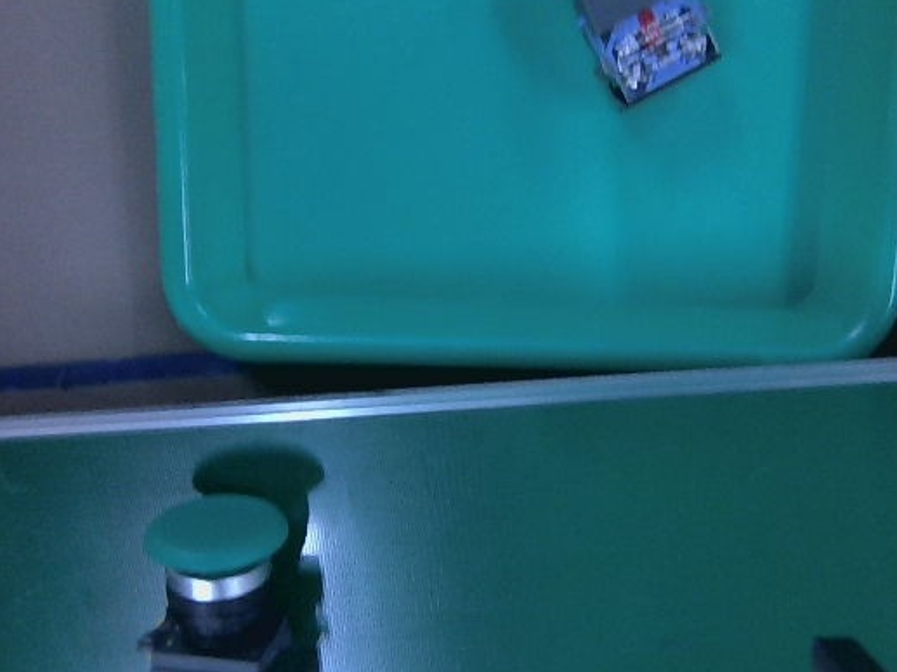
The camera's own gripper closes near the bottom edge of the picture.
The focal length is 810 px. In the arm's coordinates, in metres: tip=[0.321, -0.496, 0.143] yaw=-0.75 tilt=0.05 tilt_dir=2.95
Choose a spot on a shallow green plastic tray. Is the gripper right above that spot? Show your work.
Shallow green plastic tray: pixel (406, 177)
Going straight down, the gripper lands at: (554, 529)
Offset right in the picture ≈ -0.050 m
Offset up in the picture ≈ 0.108 m
Picture right, in the arm's axes = (cos(yaw), sin(yaw)) = (cos(-0.75), sin(-0.75)) = (0.732, -0.682)
Picture up, in the arm's axes = (-sin(yaw), cos(yaw)) = (0.682, 0.732)
Move = offset right · picture right + offset up · picture up = -0.050 · (0.732, -0.682) + 0.108 · (0.682, 0.732) = (0.037, 0.113) m
Goal = tip + move = (0.321, -0.496) + (0.037, 0.113) = (0.358, -0.383) m
Distance to move = √(0.037² + 0.113²) = 0.119 m
Lined up (within 0.02 m)? 0.119 ≥ 0.02, so no
